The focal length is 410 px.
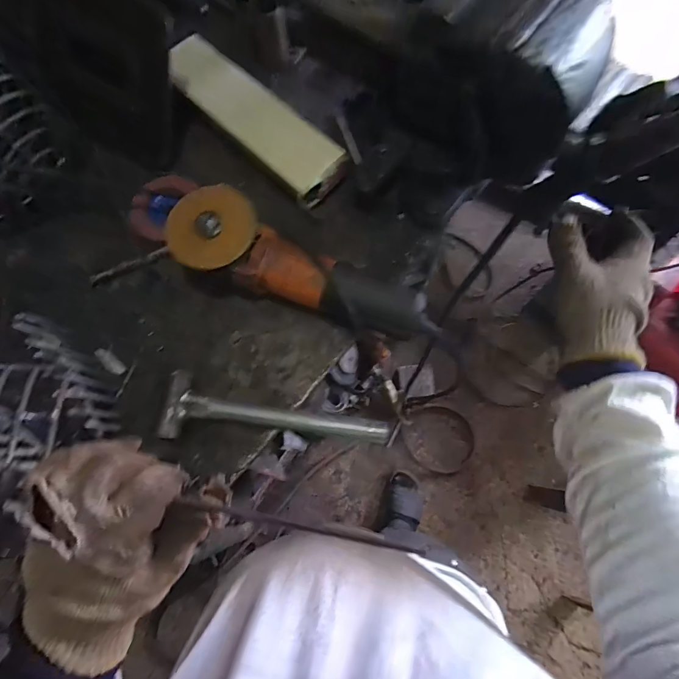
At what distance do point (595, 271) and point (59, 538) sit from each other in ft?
1.413

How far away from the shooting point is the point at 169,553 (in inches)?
10.18

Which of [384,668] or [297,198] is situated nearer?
[384,668]

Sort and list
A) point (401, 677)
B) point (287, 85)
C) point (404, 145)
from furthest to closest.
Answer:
point (287, 85) → point (404, 145) → point (401, 677)

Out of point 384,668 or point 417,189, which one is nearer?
point 384,668

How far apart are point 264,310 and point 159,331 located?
13.1cm

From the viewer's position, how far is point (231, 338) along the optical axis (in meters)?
0.485

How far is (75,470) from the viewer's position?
0.832ft

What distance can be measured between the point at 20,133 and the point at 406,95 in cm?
46.5

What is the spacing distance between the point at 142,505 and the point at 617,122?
0.473 meters

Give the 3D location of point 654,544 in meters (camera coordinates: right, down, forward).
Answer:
(0.209, 0.136, 0.272)

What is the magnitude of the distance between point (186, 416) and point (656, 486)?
41.3 cm

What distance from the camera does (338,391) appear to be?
1308 millimetres

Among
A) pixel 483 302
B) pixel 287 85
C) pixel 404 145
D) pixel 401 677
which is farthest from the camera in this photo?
pixel 483 302

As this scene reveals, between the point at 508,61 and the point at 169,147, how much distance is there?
1.357 feet

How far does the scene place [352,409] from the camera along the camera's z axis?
4.227 feet

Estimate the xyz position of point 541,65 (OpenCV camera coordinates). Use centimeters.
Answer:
(16.1, -21.8, 32.6)

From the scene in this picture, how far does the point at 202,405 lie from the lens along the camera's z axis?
1.443ft

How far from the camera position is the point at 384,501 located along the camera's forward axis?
1.242 meters

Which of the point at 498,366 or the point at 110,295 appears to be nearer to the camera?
the point at 110,295

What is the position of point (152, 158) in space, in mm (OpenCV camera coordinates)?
(-244, -236, 535)

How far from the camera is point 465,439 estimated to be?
1306mm

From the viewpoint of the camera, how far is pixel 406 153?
1.530ft
